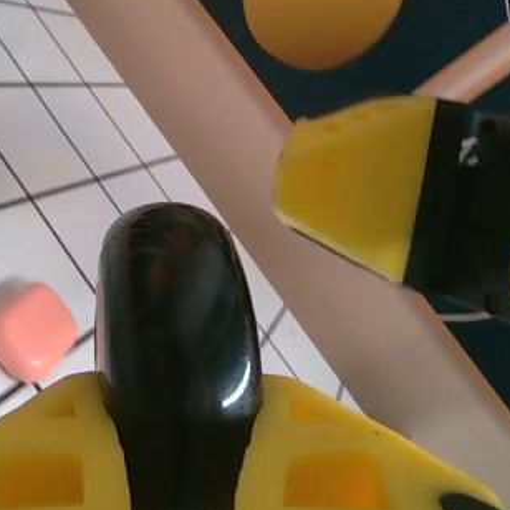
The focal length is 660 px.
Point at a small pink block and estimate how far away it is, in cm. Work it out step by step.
Pixel: (28, 331)
Opposite edges: (5, 302), (58, 363)
Size in the image = √((58 − 5)² + (363 − 302)²) = 81 px
Real size ≈ 4.3 cm
Distance = focal length × real size / size in the image = 660 × 4.3 / 81 = 35.0 cm
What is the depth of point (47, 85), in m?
0.585
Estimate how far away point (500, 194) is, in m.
0.200
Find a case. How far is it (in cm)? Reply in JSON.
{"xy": [178, 360], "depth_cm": 7.5}
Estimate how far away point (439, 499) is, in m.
0.062
